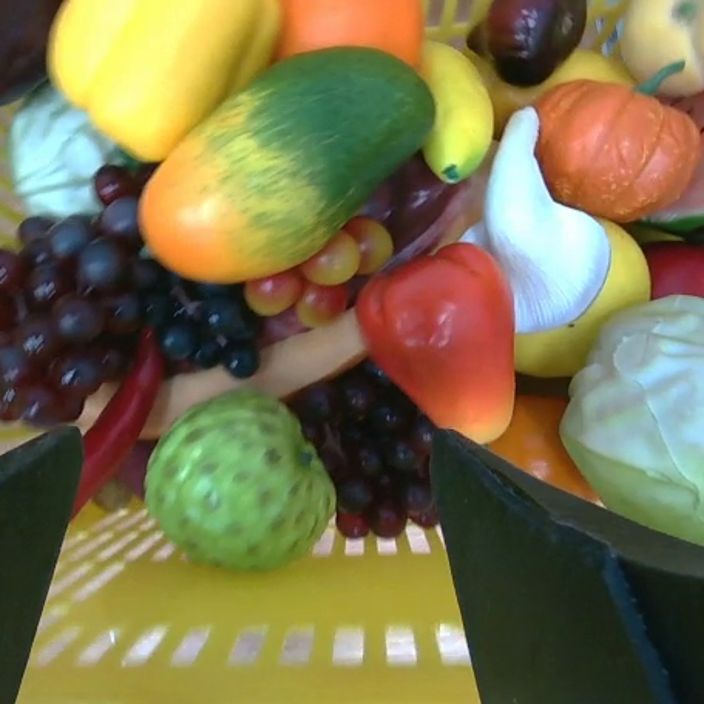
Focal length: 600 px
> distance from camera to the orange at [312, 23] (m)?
0.245 metres
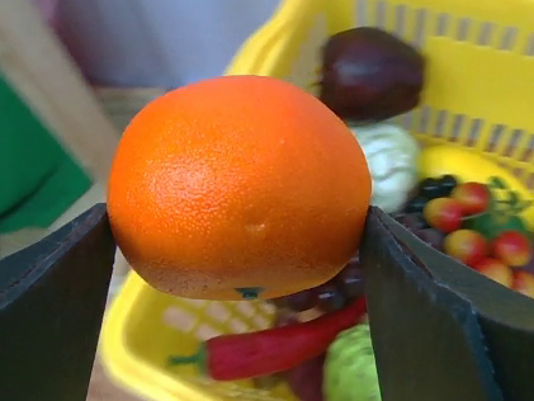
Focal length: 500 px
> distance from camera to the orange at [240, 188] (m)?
0.116 metres
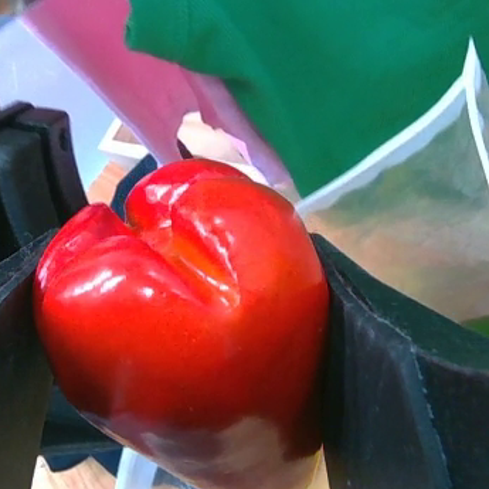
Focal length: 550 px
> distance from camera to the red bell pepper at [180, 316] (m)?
0.093 metres
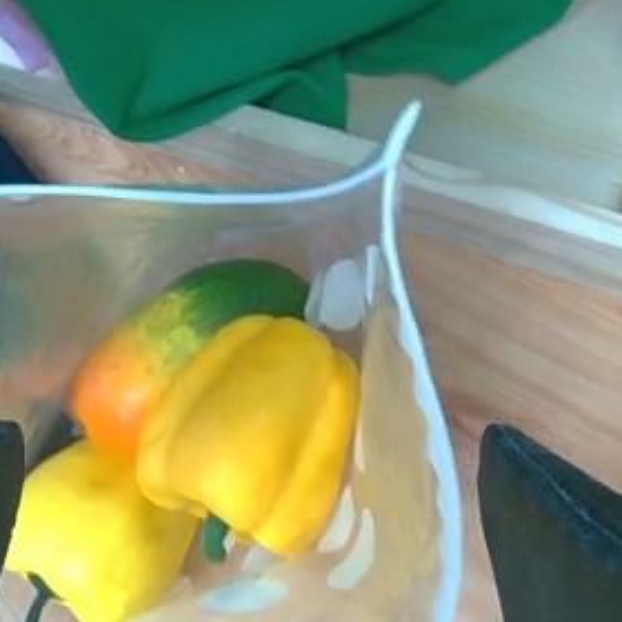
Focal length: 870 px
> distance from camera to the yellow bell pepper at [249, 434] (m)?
0.296 metres
